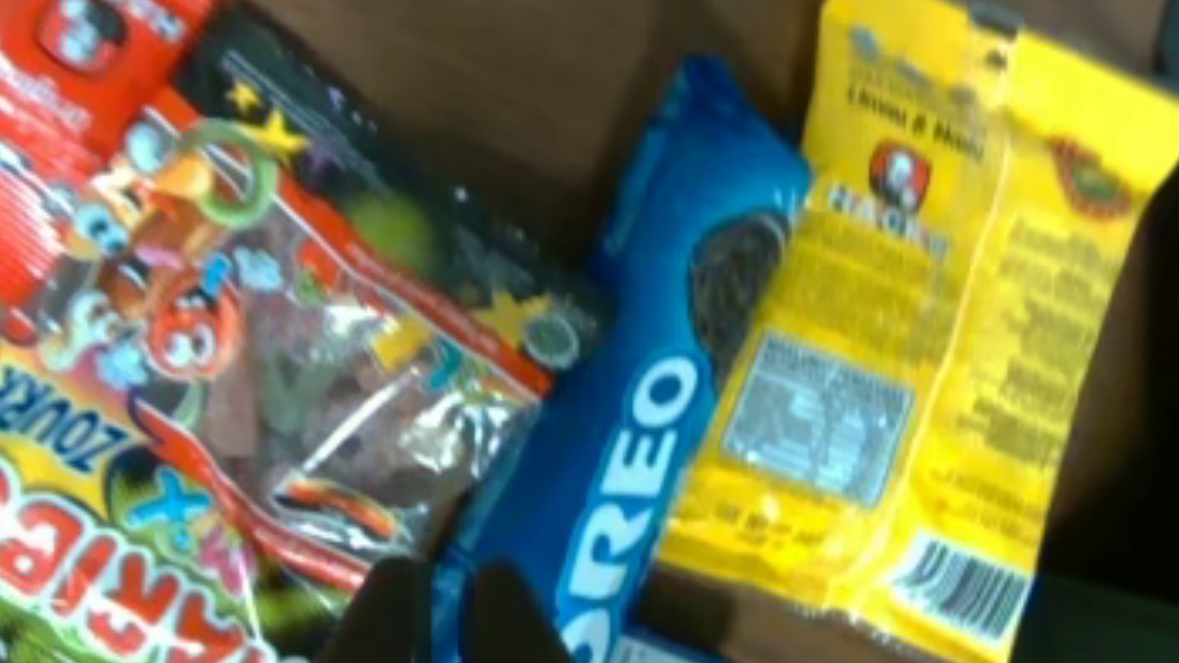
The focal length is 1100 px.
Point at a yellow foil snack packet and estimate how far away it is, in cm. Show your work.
Position in the image: (995, 146)
Endpoints: (819, 611), (1023, 30)
Size in pixels = sqrt((1023 - 819)**2 + (611 - 30)**2) = 616 px
Physical size ~ 16.5 cm
Depth = focal length * physical size / size in pixels = 1100 * 16.5 / 616 = 29.5 cm
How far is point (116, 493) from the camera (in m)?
0.229
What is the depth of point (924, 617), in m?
0.275
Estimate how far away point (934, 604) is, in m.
0.275
